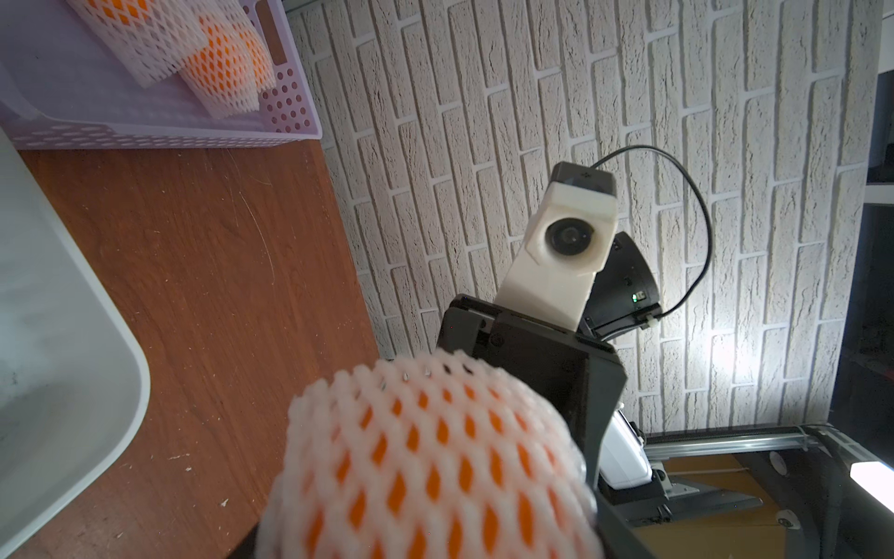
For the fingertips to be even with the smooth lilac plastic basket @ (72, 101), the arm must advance 212 millimeters.
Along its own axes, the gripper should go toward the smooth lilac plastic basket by 279 millimeters left and 99 millimeters up.
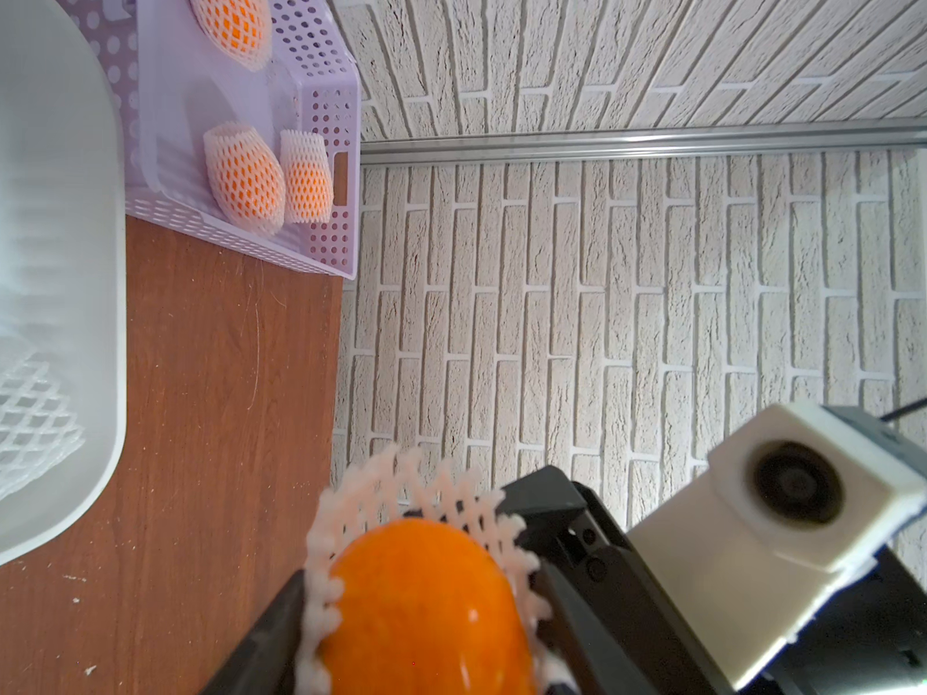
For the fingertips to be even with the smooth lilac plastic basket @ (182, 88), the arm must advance 331 millimeters.
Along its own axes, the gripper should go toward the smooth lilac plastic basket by 207 millimeters left and 131 millimeters up.
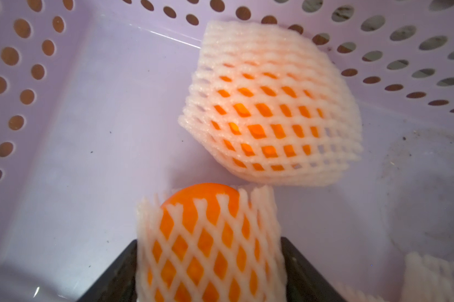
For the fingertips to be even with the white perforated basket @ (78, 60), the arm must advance 74 millimeters.
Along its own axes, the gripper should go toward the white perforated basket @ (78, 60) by 92 millimeters left and 80 millimeters up.
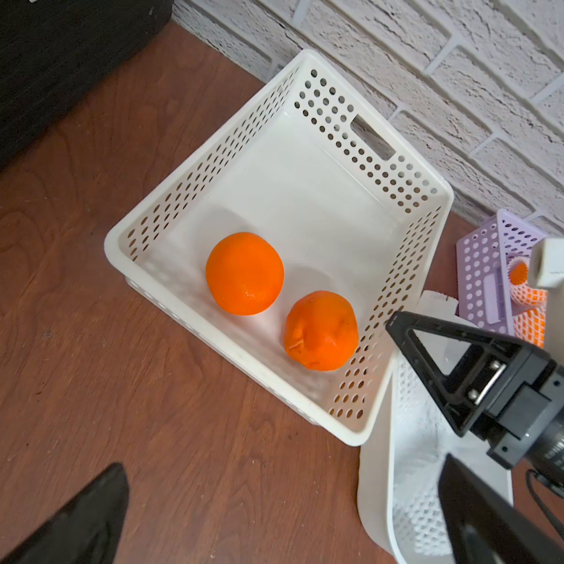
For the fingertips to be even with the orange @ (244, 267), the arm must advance 213 millimeters.
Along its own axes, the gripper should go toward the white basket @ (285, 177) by 1 millimeter left and 24 millimeters up.
